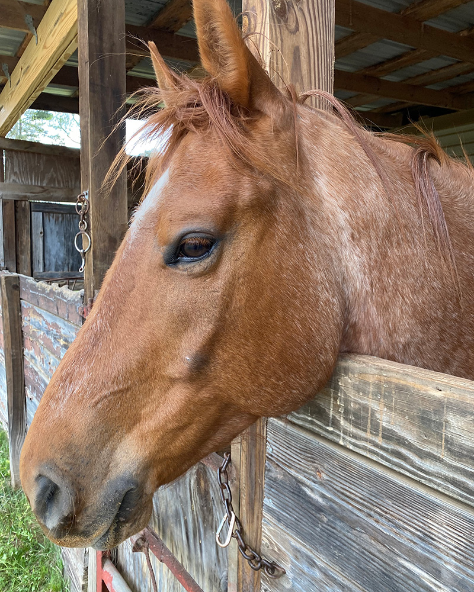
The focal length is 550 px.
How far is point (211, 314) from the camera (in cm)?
77.0
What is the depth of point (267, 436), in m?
0.90
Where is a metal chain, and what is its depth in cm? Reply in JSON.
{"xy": [238, 528], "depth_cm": 95.3}
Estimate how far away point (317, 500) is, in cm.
78.2
